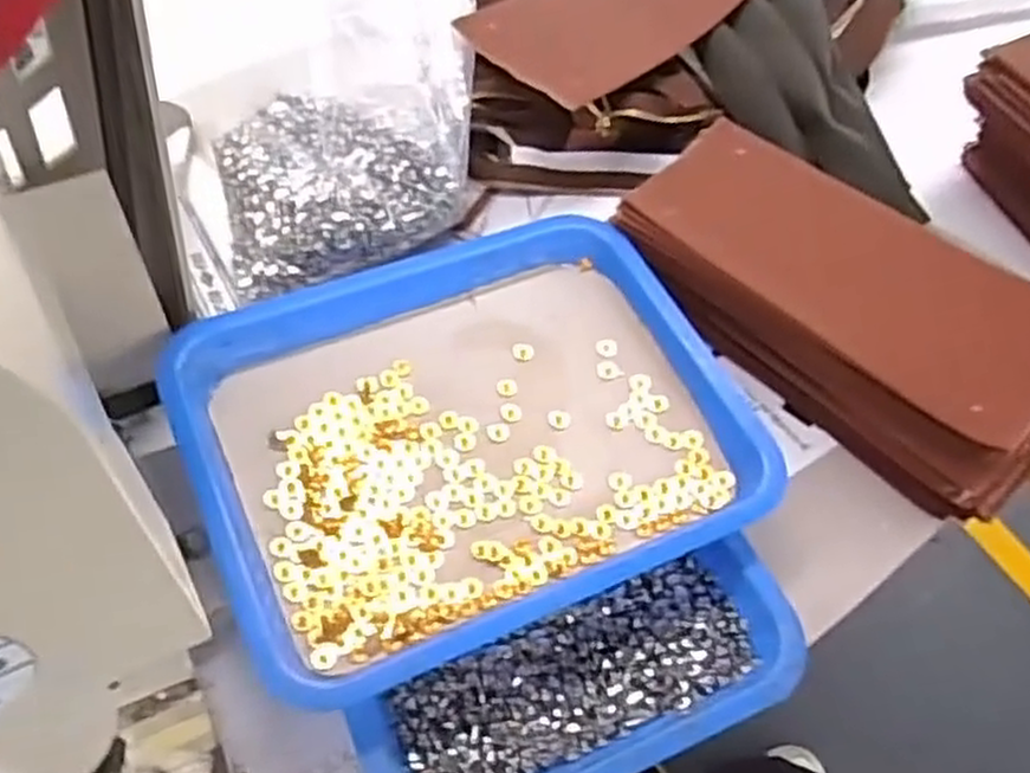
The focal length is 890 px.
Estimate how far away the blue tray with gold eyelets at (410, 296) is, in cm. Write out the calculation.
Opposite edges: (213, 556), (698, 335)
Actual size: about 28.4 cm
Apparent size = sqrt((698 - 213)^2 + (556 - 335)^2) = 533 px
Depth = focal length * actual size / apparent size = 890 * 28.4 / 533 = 47.4 cm
